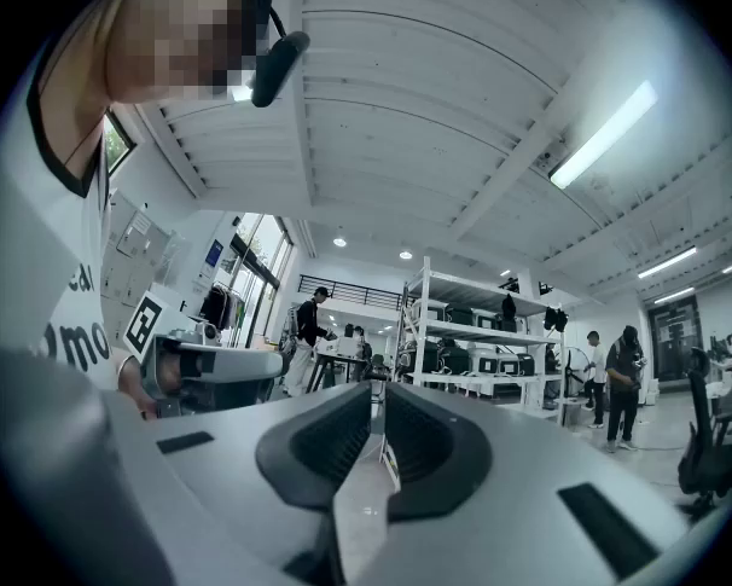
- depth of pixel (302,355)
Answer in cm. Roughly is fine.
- 229 cm.
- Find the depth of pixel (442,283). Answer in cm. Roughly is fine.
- 158 cm.
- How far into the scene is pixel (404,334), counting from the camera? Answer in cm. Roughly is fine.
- 187 cm.
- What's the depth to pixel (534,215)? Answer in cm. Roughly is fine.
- 162 cm.
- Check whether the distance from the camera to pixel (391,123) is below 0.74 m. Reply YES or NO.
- NO.
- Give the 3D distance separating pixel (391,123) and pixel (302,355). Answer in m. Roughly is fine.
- 2.72 m.
